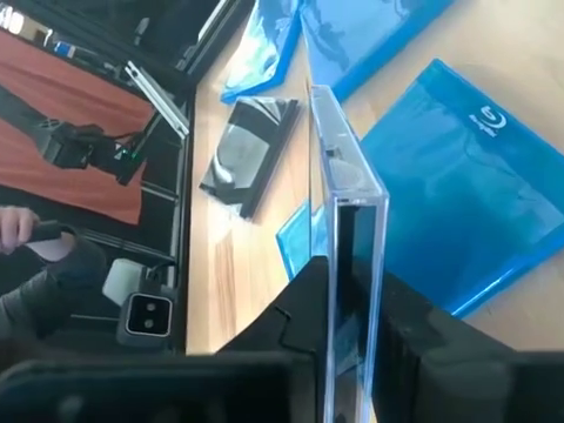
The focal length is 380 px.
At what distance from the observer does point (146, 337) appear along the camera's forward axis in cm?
37.4

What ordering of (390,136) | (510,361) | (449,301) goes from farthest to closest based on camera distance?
(390,136), (449,301), (510,361)

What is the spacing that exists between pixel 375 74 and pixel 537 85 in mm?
133

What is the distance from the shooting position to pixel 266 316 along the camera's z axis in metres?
0.068

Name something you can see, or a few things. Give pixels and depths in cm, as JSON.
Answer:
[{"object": "dark case", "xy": [347, 223], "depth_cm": 7.7}, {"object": "blue case", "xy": [488, 212], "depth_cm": 16.6}]

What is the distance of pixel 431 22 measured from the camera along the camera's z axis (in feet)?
0.856

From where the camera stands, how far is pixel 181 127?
1.996 feet

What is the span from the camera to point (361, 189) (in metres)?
0.076

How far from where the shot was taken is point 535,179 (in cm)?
15.4

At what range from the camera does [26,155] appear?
195.0 centimetres

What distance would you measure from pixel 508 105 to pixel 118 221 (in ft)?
7.566

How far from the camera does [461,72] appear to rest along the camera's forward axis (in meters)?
0.221

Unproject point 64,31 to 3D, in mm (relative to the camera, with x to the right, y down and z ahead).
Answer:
(-315, -262, 578)

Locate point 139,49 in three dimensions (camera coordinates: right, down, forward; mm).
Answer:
(-223, -254, 619)

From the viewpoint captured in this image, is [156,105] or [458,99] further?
[156,105]

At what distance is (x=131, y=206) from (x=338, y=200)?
2.352m

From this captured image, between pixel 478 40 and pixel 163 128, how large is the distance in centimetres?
60.8

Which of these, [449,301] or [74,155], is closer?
[449,301]
